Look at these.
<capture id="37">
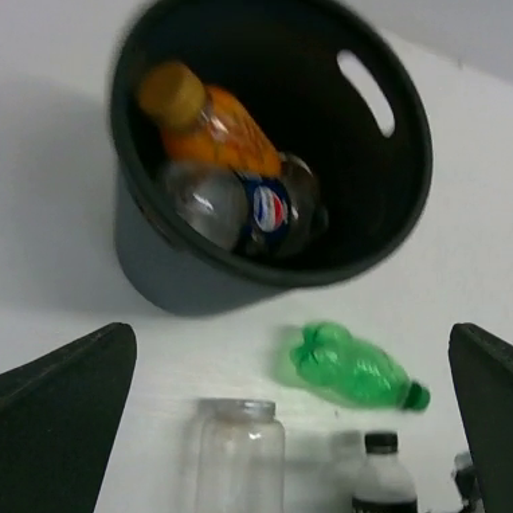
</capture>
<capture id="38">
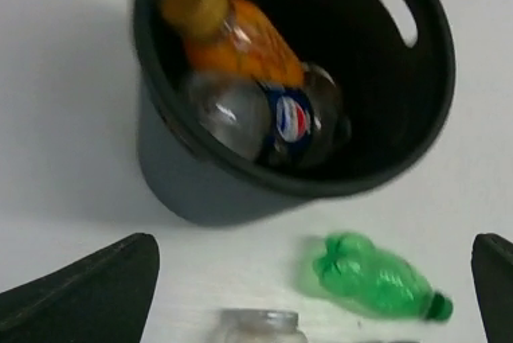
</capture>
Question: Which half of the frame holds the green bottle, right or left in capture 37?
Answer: right

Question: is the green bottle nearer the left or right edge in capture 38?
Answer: right

